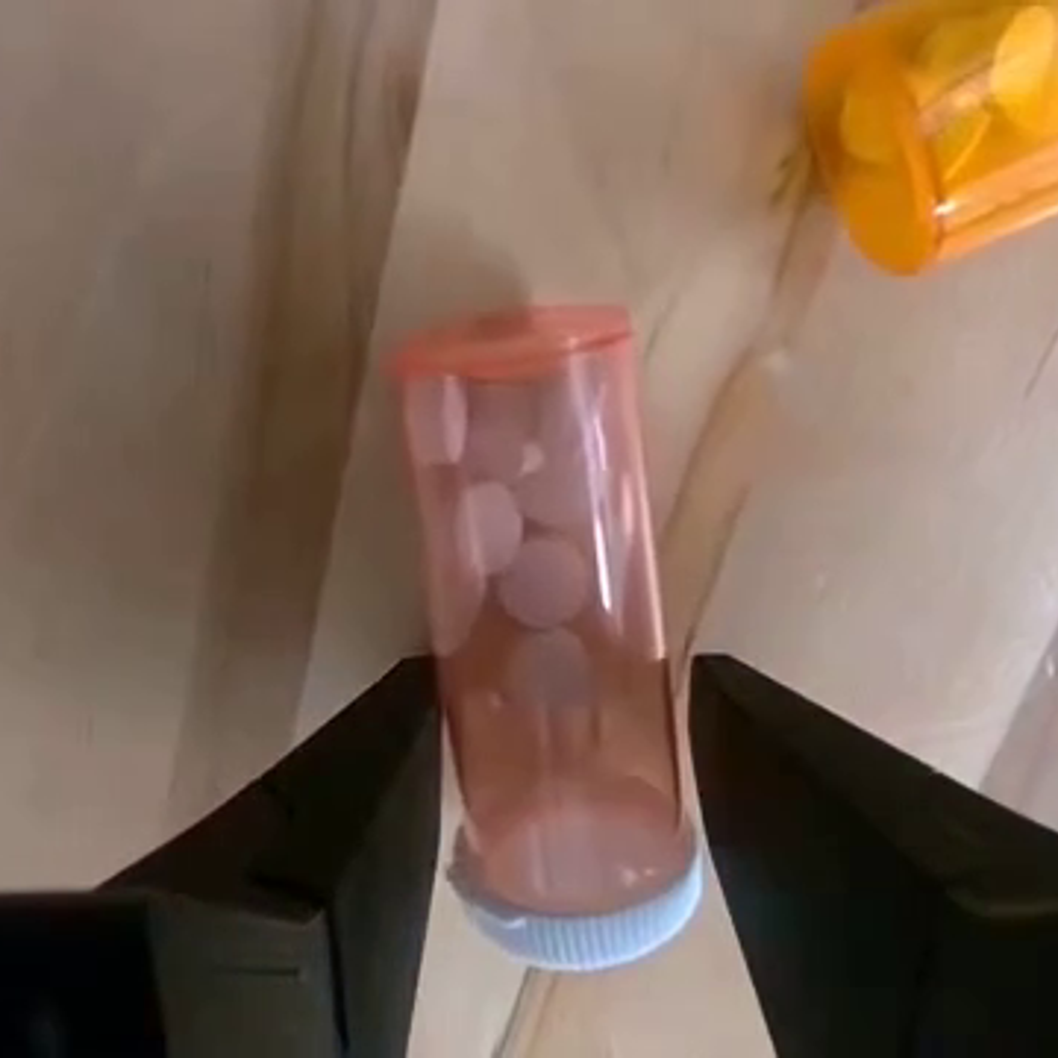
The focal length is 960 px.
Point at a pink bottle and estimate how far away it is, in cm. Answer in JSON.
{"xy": [574, 871], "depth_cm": 9.6}
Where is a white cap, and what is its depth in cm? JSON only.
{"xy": [553, 941], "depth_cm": 9.6}
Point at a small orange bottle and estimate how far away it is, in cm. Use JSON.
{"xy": [991, 104], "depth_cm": 8.3}
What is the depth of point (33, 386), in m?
0.095
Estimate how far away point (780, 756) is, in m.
0.079
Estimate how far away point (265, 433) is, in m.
0.098
